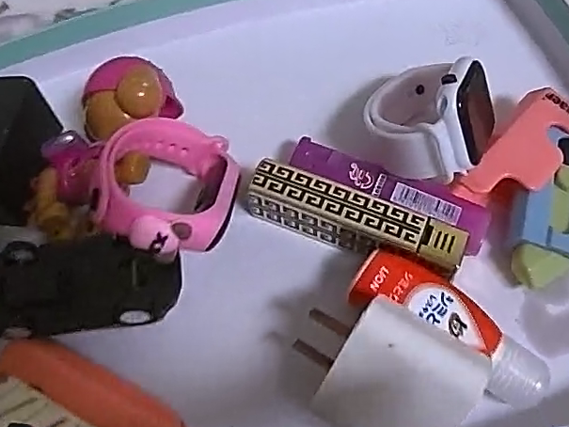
The real-world width of the pink toy watch at (159, 230) is close to 1.9 inches.
The distance between the lens and the pink toy watch at (159, 230) is 6.8 inches.
